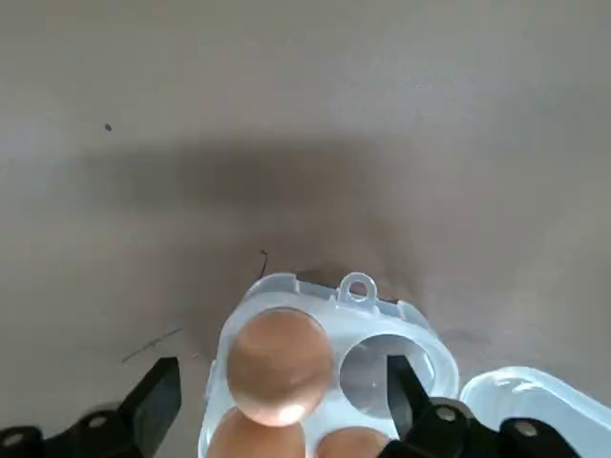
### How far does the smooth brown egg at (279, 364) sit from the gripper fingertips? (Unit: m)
0.020

